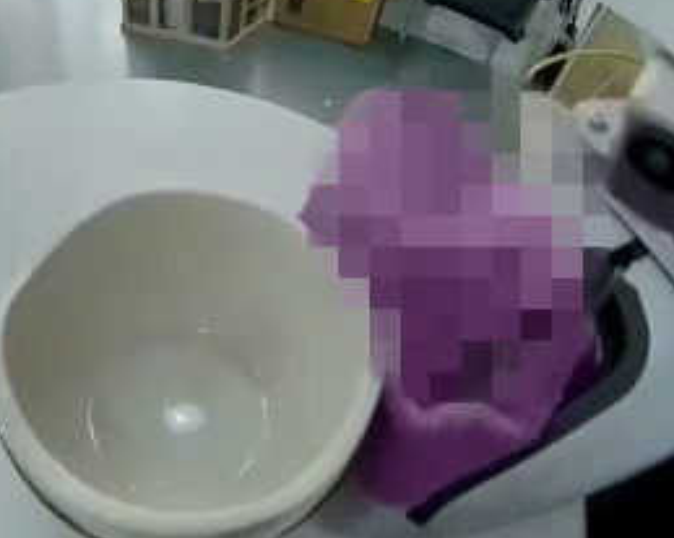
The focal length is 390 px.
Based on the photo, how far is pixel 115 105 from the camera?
0.739 feet

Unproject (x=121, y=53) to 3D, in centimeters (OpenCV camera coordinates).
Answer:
(-86.3, -102.4, 154.8)

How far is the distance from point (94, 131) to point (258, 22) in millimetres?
2043

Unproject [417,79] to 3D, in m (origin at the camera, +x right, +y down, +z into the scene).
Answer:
(0.423, -0.927, 2.018)

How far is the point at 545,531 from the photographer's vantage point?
0.529ft

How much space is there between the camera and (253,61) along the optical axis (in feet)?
5.594

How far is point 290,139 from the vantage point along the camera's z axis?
0.249 meters

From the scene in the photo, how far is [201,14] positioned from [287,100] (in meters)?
0.581

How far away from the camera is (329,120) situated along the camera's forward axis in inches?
61.62

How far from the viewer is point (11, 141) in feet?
0.598

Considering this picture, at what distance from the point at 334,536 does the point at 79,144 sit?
0.239 metres

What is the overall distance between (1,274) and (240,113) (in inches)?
6.93

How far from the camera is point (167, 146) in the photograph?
0.703 feet

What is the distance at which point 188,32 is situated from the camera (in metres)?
1.663

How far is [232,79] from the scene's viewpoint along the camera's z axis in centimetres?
157.6

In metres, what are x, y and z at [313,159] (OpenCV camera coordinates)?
(-0.012, -0.065, 0.244)
